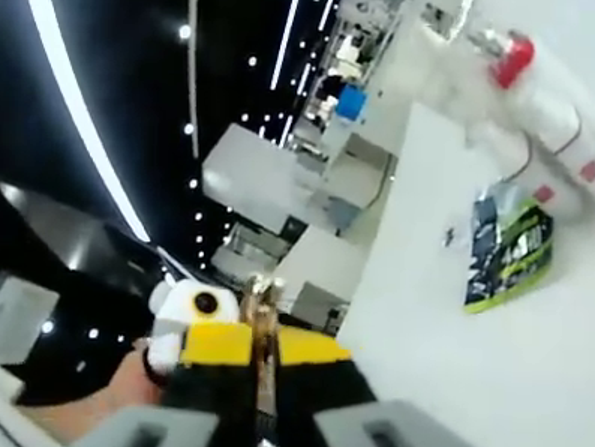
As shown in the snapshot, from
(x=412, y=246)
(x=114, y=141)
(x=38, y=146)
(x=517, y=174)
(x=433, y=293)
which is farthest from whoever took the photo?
(x=114, y=141)

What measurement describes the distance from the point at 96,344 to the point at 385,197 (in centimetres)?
470.3

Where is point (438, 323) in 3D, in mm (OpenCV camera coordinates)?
(156, 112, 311)

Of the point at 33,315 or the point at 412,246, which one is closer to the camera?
the point at 412,246

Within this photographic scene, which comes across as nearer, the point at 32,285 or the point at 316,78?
the point at 32,285

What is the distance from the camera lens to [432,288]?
0.36 metres

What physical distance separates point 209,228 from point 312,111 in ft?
9.47

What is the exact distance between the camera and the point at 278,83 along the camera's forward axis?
531.1cm

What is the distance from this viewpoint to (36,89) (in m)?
1.54

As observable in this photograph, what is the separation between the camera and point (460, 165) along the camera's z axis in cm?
43.2

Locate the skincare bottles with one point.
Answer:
(541, 119)

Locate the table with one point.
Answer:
(564, 359)

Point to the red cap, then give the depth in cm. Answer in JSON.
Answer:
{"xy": [513, 57], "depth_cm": 13.0}

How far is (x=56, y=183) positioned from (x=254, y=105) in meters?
3.90

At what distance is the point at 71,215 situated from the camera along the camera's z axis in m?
0.56

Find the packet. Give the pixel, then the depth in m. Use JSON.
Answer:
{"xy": [507, 251], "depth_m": 0.250}

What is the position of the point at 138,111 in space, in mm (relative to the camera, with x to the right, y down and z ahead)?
(-1685, -1171, 2885)

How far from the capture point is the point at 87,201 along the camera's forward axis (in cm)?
279.8

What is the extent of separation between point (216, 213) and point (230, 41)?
3094 mm

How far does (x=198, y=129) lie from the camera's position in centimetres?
423.9

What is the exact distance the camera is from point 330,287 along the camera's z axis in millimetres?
2118
